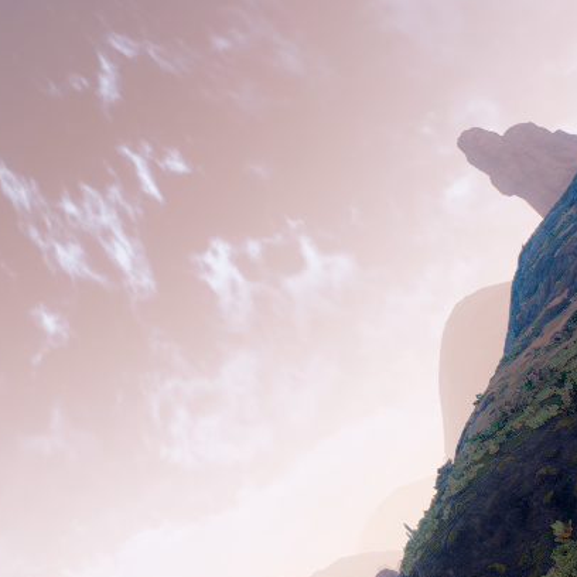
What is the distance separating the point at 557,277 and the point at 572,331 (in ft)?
46.2

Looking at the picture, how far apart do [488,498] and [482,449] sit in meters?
3.36

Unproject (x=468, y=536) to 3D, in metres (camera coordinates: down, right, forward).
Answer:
(7.78, 5.55, 13.58)

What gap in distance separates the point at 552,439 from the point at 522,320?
31.2m

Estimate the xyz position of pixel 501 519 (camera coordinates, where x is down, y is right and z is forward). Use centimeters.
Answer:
(700, 630, 1323)

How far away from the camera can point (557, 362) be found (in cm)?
2027

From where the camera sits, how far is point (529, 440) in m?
15.4

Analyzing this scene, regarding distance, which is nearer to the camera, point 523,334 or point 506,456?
point 506,456

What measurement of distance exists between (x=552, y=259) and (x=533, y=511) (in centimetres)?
3507

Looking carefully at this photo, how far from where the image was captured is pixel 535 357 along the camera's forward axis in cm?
2777

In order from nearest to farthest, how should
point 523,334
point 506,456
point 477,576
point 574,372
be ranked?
point 477,576
point 506,456
point 574,372
point 523,334

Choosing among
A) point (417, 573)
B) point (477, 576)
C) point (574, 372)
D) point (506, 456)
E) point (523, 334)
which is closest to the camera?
point (477, 576)

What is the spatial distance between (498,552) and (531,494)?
1957 mm

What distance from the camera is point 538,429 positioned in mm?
15653

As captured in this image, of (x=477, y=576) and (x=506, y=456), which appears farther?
(x=506, y=456)

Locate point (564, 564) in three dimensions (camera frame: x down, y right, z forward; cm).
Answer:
(637, 625, 1007)

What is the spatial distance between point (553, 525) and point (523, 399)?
812cm

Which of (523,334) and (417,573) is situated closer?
(417,573)

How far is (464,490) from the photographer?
51.4 feet

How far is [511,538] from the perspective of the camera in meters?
12.4

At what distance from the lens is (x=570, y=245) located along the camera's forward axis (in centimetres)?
3914

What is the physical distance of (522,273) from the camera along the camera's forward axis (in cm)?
5425

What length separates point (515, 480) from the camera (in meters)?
14.1
